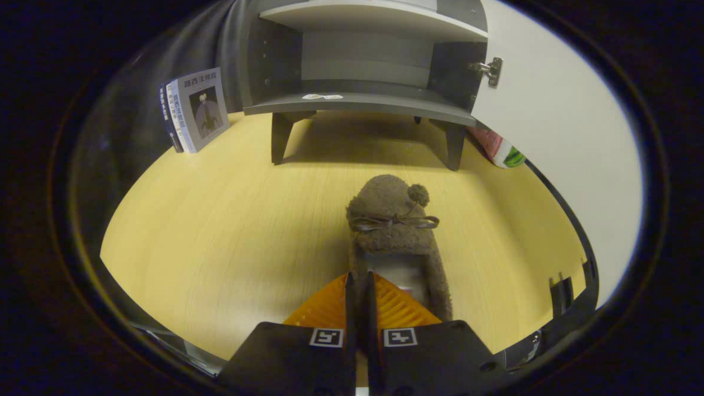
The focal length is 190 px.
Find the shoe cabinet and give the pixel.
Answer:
(364, 60)

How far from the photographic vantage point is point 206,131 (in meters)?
0.348

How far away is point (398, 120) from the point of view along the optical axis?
0.430 meters

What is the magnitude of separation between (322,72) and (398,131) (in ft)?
0.846

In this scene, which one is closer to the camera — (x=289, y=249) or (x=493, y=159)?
(x=289, y=249)

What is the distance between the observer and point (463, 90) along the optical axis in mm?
245

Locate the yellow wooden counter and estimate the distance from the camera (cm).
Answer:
(216, 230), 20.4 cm

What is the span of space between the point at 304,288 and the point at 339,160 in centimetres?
22.2

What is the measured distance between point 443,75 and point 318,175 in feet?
1.177

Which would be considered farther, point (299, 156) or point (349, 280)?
point (299, 156)

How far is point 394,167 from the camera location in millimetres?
296

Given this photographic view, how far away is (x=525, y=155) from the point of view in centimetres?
14.5

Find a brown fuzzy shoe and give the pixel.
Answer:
(397, 230)

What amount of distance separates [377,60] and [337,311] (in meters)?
0.534

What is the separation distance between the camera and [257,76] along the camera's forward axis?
0.621 feet

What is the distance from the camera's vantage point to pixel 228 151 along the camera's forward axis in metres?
0.333

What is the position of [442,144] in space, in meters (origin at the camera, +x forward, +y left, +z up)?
(0.358, -0.186, 0.128)

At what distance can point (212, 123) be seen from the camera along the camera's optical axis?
36.1 centimetres

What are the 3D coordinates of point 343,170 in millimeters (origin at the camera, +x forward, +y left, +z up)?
(288, 13, 47)
